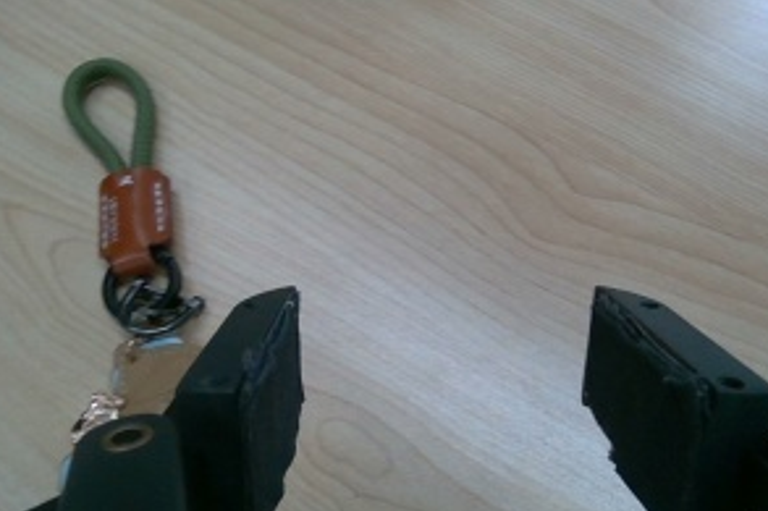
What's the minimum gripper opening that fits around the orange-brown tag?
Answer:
0.024 meters
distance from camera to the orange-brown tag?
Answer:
0.199 meters
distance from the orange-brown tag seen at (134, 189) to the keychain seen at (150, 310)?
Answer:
0.044 meters
